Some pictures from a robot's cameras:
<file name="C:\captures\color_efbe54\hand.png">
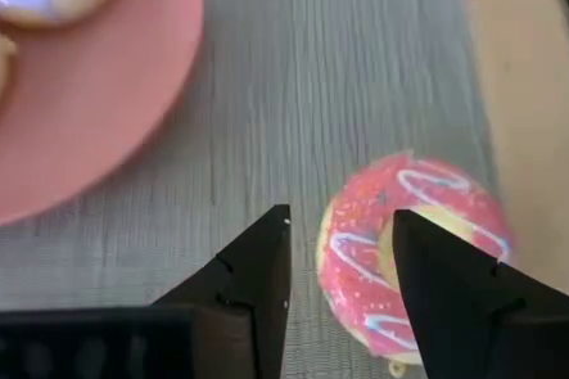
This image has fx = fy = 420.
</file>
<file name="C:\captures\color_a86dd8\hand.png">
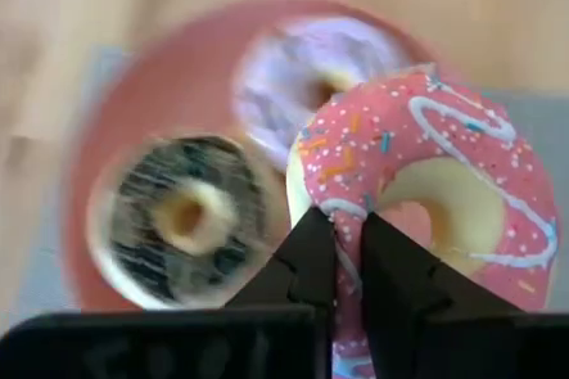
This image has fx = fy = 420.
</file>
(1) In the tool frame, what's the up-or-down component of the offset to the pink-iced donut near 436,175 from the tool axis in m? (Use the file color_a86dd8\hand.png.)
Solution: 0.013 metres up relative to the gripper axis.
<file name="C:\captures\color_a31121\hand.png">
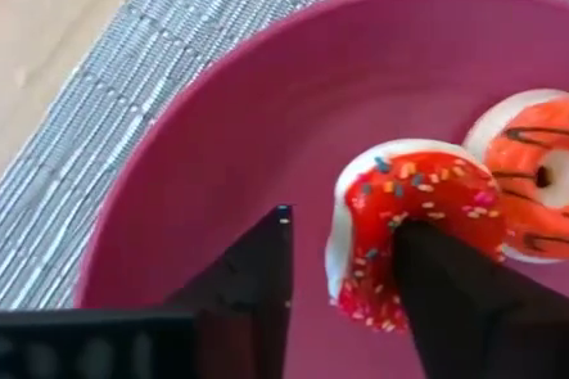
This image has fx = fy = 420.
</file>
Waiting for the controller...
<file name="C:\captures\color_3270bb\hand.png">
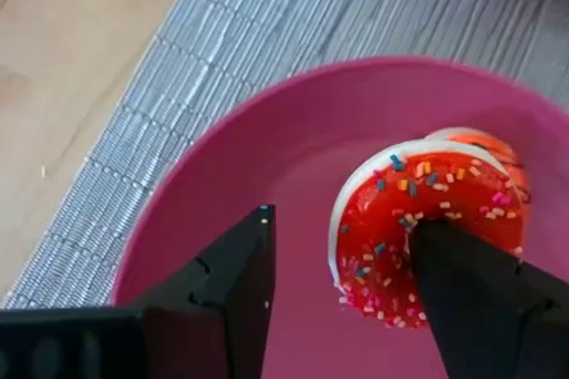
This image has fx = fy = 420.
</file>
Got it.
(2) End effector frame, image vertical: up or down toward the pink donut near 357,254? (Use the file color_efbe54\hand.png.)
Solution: Nudge it down.
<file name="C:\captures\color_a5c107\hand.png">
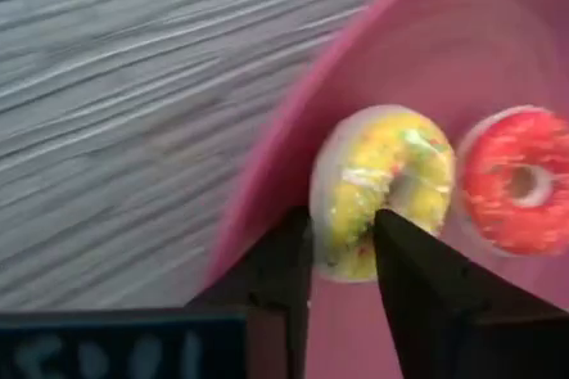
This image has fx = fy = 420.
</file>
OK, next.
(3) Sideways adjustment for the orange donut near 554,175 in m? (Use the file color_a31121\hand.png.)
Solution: It's 0.057 metres right.
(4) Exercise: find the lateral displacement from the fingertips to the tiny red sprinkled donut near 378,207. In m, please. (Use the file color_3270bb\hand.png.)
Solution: Roughly 0.006 metres right.
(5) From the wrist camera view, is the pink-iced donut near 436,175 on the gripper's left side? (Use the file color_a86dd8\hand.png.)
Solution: No
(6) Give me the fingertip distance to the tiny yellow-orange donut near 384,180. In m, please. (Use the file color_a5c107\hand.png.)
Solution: Around 0.016 metres to the tiny yellow-orange donut near 384,180.
